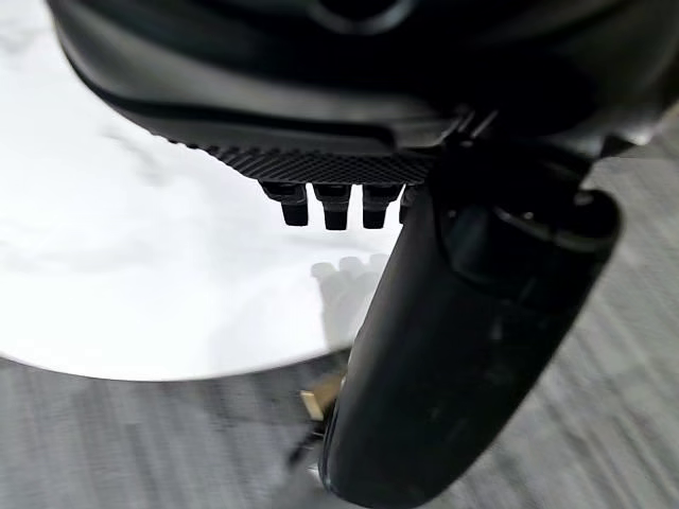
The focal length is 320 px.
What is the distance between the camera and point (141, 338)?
0.842 feet

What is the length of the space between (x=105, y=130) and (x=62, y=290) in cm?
17.0

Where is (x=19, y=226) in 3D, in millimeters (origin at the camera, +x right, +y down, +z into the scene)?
(-304, -38, 287)

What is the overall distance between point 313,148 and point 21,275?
346 mm

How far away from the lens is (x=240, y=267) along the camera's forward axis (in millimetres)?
280

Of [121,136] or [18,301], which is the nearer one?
[18,301]

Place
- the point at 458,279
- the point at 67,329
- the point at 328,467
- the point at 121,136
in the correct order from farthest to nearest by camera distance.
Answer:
1. the point at 121,136
2. the point at 67,329
3. the point at 328,467
4. the point at 458,279

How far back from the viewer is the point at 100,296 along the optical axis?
268 mm

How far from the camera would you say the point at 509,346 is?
0.164ft

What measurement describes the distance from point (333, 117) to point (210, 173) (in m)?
0.30

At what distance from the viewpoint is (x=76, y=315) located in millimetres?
260

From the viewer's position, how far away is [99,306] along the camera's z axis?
264 mm

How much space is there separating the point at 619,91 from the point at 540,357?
0.137 feet

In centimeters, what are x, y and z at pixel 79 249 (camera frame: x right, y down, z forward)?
(-24.3, -1.6, 28.2)

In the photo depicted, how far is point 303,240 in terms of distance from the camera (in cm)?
28.9

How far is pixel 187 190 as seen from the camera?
0.31m

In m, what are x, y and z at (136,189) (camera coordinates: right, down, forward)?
(-0.209, -0.075, 0.305)

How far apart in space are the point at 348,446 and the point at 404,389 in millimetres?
28

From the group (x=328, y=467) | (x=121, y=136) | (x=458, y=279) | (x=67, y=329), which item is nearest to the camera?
(x=458, y=279)

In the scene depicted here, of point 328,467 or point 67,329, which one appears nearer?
point 328,467

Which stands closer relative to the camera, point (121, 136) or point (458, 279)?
point (458, 279)

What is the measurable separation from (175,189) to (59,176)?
0.376ft

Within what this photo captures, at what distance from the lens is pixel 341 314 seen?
265 mm
